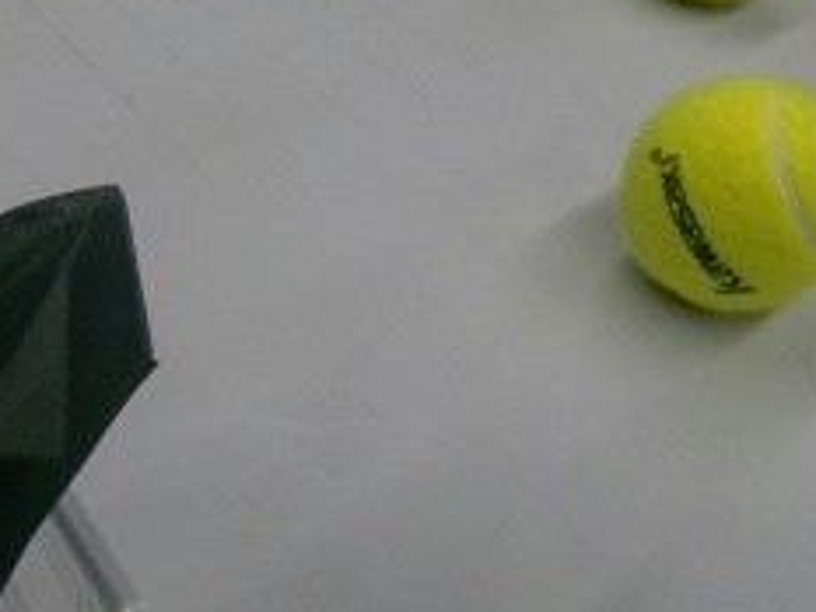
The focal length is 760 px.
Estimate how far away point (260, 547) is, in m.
0.169
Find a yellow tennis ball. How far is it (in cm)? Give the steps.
Pixel: (744, 176)
Edges: (742, 78), (742, 309)
Span in the image = 309 - 78 = 231 px
Actual span ≈ 6.4 cm
Distance = focal length × actual span / span in the image = 760 × 6.4 / 231 = 21.1 cm
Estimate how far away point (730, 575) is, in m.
0.172
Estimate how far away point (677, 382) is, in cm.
21.3
